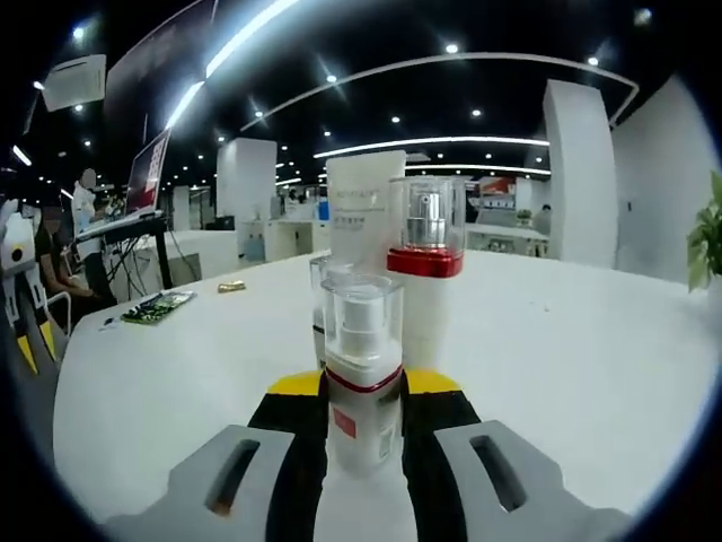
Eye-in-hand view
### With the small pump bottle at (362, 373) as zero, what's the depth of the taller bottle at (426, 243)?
Approximately 28 mm.

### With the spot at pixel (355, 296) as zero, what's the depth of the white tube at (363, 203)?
Approximately 54 mm.

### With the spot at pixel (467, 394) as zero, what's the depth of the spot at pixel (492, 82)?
Approximately 2032 mm.

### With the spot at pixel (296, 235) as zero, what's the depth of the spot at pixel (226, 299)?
Approximately -3377 mm.

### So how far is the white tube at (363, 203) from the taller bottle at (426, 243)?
approx 49 mm

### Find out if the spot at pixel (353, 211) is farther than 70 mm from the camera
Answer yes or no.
Yes.

